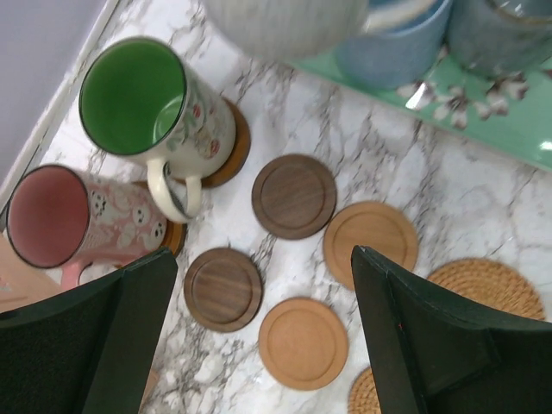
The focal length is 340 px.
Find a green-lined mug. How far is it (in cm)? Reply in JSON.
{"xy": [148, 111], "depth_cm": 35.8}
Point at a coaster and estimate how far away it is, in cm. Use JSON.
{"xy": [304, 342], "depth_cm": 33.5}
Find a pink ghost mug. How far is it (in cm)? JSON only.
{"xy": [72, 219], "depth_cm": 28.7}
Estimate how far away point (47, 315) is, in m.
0.075
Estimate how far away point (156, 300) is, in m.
0.125
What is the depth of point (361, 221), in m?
0.333
